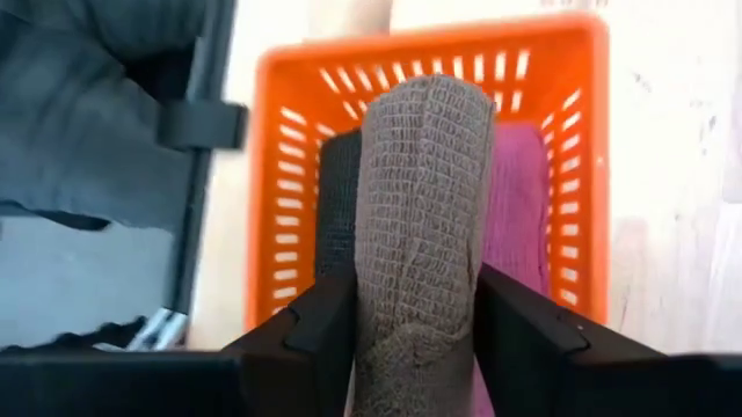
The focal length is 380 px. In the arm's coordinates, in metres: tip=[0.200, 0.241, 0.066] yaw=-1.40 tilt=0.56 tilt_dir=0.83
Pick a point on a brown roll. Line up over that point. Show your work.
Brown roll: at (420, 220)
Where the gripper would land: (408, 275)
Error right in the image ≈ 0.012 m
Error up in the image ≈ 0.014 m
Image right, in the arm's axes = (cos(yaw), sin(yaw)) = (cos(-1.40), sin(-1.40)) = (0.170, -0.985)
Image up, in the arm's axes = (-sin(yaw), cos(yaw)) = (0.985, 0.170)
Move = error right × image right + error up × image up = 0.012 × (0.170, -0.985) + 0.014 × (0.985, 0.170) = (0.016, -0.009) m
Target = tip + move = (0.200, 0.241) + (0.016, -0.009) = (0.216, 0.232) m
Distance to move = √(0.016² + (-0.009)²) = 0.018 m
Lined up before moving (within 0.02 m)? 0.018 < 0.02, so yes
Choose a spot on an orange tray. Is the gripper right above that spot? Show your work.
Orange tray: at (580, 174)
Where the gripper would land: (408, 275)
Error right in the image ≈ 0.049 m
Error up in the image ≈ 0.030 m
Image right, in the arm's axes = (cos(yaw), sin(yaw)) = (cos(-1.40), sin(-1.40)) = (0.170, -0.985)
Image up, in the arm's axes = (-sin(yaw), cos(yaw)) = (0.985, 0.170)
Move = error right × image right + error up × image up = 0.049 × (0.170, -0.985) + 0.030 × (0.985, 0.170) = (0.038, -0.043) m
Target = tip + move = (0.200, 0.241) + (0.038, -0.043) = (0.238, 0.198) m
Distance to move = √(0.038² + (-0.043)²) = 0.057 m
Lined up (within 0.02 m)? 0.057 ≥ 0.02, so no
